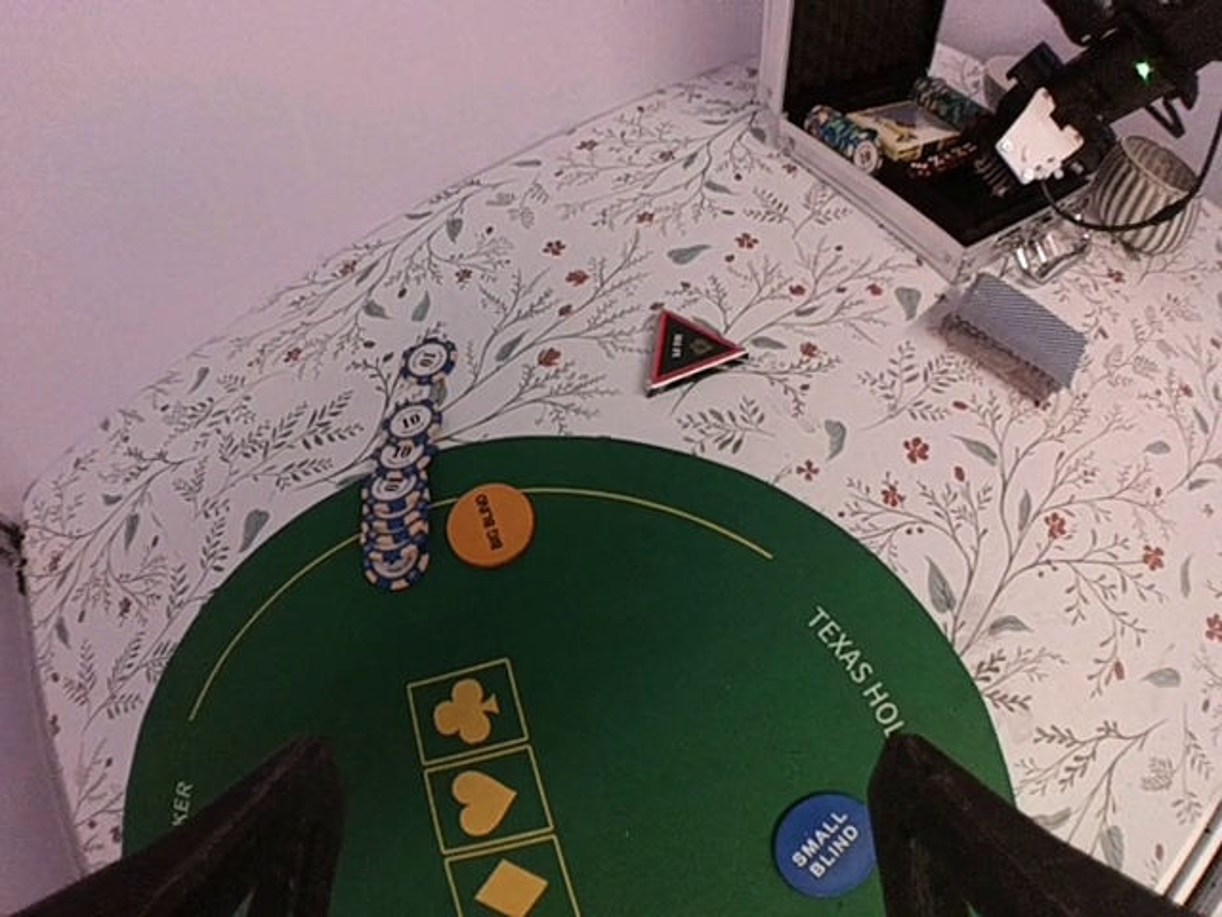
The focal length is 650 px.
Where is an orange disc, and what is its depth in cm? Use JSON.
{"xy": [489, 526], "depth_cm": 34.7}
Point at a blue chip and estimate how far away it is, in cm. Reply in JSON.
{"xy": [825, 839], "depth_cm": 24.2}
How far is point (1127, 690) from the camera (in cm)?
25.3
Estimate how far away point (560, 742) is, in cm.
28.5
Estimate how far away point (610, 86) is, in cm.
55.3
